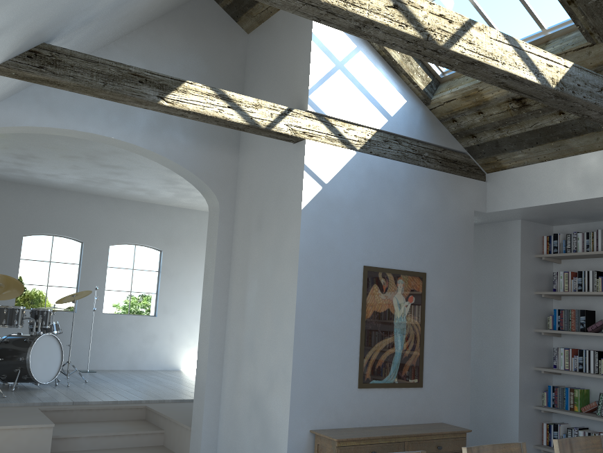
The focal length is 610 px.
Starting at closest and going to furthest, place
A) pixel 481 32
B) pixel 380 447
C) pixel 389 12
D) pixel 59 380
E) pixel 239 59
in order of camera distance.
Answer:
pixel 389 12 → pixel 481 32 → pixel 380 447 → pixel 239 59 → pixel 59 380

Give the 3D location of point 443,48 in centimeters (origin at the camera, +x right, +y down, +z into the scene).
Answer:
(77, -96, 333)

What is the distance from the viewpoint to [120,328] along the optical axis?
10552 millimetres

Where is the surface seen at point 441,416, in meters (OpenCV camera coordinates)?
(1.30, 1.76, 5.70)

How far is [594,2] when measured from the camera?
13.8 ft

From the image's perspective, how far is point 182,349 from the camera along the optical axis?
438 inches

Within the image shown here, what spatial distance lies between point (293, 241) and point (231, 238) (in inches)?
46.4

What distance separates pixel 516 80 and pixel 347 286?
228cm

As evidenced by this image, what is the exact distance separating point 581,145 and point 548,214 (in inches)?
39.9

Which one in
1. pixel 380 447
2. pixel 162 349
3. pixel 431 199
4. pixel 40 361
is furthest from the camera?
pixel 162 349

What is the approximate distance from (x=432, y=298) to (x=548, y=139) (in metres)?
1.77

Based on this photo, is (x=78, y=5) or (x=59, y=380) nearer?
(x=78, y=5)

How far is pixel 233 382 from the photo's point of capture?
573cm

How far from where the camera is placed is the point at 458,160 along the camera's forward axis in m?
6.16

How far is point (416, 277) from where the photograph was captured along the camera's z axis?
224 inches

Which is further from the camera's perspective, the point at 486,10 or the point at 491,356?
the point at 491,356

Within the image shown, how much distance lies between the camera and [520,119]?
17.9 ft

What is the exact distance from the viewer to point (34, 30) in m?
3.73

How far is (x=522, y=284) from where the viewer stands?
6483 millimetres

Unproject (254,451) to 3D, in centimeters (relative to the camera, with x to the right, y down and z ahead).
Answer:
(-40, 192, 524)

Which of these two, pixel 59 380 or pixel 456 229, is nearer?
pixel 456 229

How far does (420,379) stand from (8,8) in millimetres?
4359

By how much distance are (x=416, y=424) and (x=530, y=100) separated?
300 cm
